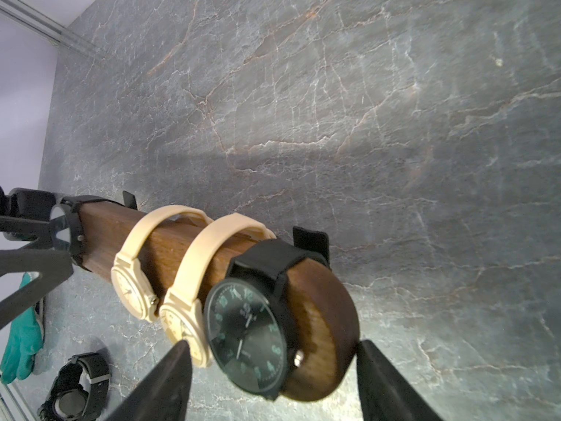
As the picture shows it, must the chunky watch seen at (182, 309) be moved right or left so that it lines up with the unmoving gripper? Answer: right
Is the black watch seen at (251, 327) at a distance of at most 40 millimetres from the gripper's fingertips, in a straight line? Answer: yes
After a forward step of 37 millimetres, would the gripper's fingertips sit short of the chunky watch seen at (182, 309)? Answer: no
